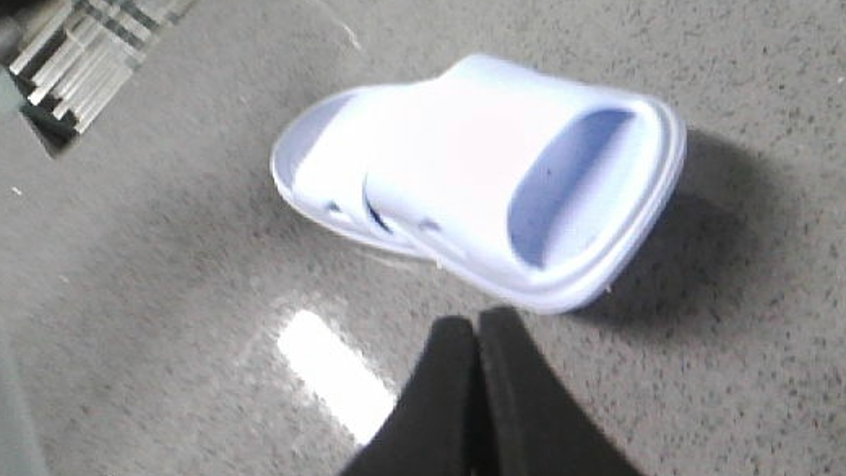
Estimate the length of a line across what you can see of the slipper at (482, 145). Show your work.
Physical size: about 8.8 cm
Opposite edges: (442, 265), (510, 63)
Apparent size = sqrt((510 - 442)^2 + (265 - 63)^2) = 213 px
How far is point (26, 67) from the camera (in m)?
1.090
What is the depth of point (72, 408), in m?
0.520
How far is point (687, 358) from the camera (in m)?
0.303
